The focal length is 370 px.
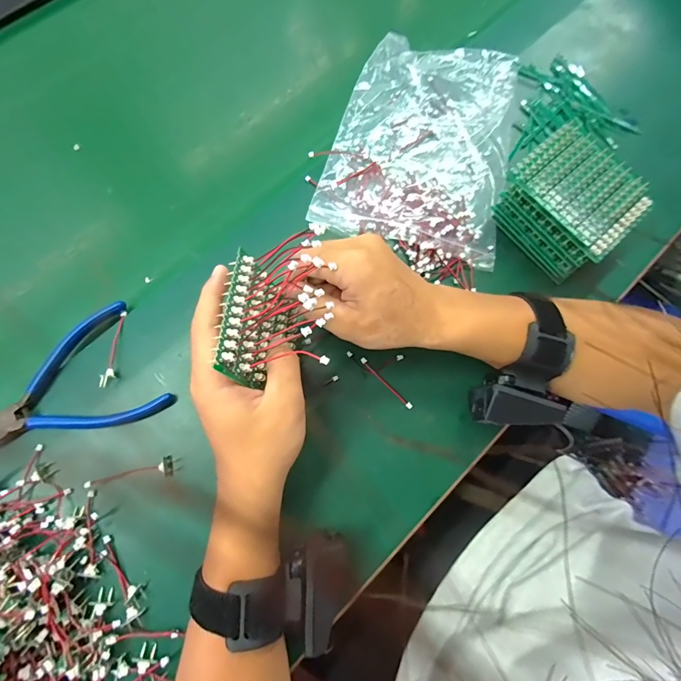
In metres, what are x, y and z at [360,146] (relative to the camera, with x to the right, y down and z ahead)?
(0.019, -0.192, 0.366)

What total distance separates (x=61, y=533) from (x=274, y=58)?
27.18 inches

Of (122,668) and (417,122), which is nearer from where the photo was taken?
(122,668)

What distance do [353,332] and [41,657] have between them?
0.30 meters

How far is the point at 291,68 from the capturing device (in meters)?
0.61

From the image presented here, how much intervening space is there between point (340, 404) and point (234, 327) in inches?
5.08

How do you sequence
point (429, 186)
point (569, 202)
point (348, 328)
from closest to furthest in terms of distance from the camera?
1. point (348, 328)
2. point (569, 202)
3. point (429, 186)

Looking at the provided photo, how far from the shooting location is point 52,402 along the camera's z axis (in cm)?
30.2

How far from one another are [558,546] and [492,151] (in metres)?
0.42

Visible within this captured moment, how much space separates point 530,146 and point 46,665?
1.902ft

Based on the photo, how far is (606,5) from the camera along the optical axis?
42.8 cm

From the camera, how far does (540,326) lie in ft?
0.86

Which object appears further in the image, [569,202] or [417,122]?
[417,122]

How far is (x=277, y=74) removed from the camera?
613 mm

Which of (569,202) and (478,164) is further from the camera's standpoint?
(478,164)

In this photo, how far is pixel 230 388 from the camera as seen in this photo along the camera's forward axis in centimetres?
22.2

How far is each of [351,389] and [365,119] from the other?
0.27 metres

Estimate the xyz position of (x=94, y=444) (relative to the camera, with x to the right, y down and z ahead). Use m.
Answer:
(-0.200, 0.084, 0.300)

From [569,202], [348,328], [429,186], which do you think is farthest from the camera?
[429,186]

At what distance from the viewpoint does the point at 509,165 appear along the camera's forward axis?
14.25 inches

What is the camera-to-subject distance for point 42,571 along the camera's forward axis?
258mm

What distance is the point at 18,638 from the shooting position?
236 millimetres

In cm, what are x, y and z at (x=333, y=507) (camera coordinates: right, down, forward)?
(-0.5, 13.0, 28.7)
